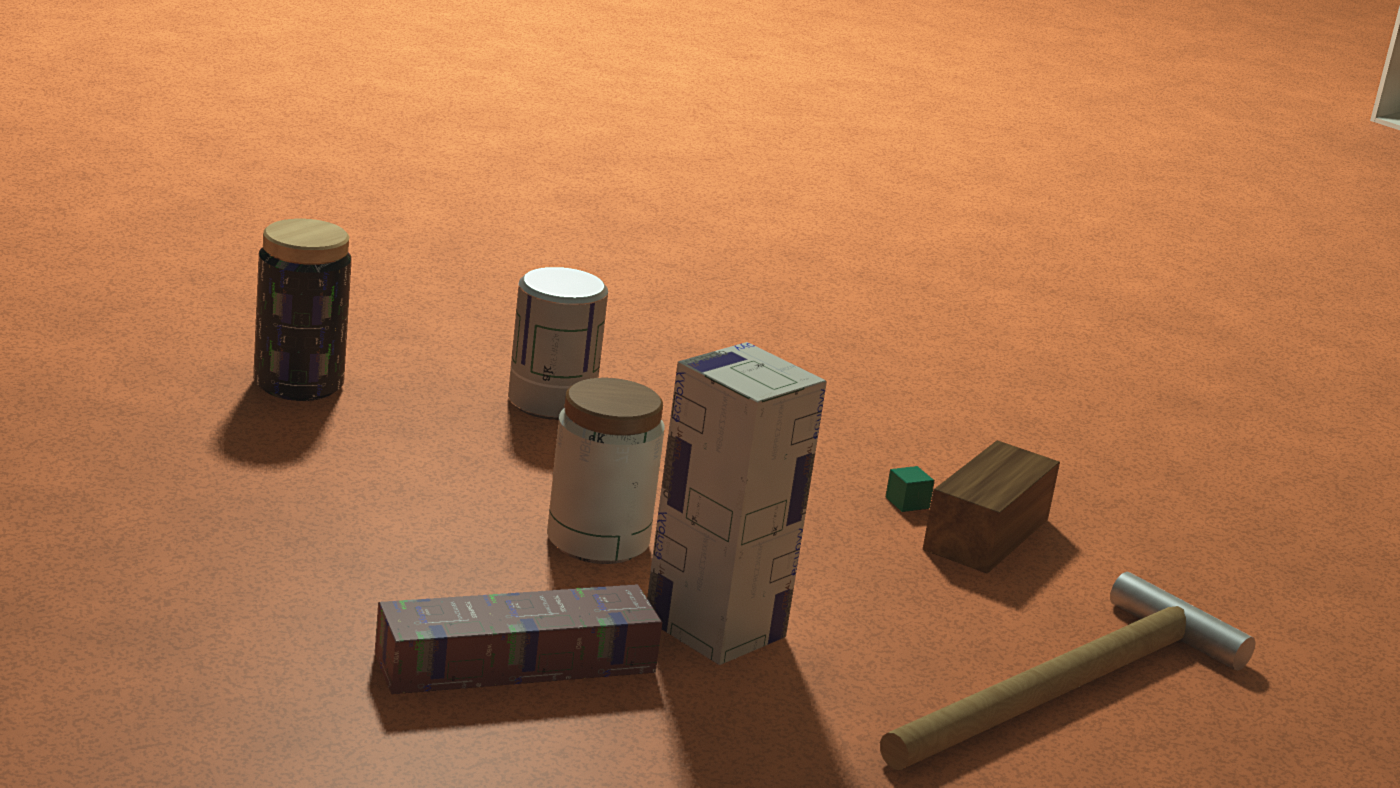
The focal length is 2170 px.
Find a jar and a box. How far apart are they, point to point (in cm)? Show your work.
Jar: pixel (606, 470), depth ~ 154.9 cm
Box: pixel (516, 638), depth ~ 140.7 cm
Difference in the image plane ~ 11.6 cm
Depth difference = 154.9 - 140.7 = 14.2 cm
Total distance = sqrt(difference in the image plane**2 + depth difference**2) = sqrt(11.6**2 + 14.2**2) = 18.3 cm
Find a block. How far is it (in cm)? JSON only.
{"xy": [909, 488], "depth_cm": 171.8}
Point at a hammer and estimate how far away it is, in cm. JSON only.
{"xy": [1073, 670], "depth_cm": 148.5}
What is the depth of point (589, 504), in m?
1.56
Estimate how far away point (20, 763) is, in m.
1.28
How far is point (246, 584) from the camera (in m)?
1.50
